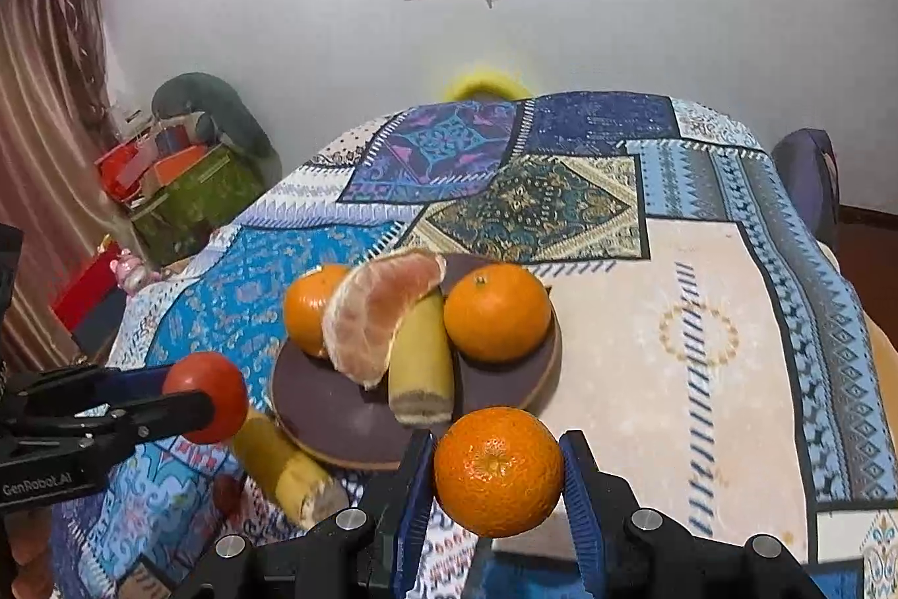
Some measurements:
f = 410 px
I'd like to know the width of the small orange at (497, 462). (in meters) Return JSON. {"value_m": 0.034}
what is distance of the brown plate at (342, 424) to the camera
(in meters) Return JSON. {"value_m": 0.233}
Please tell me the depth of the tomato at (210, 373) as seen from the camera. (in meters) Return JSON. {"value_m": 0.156}
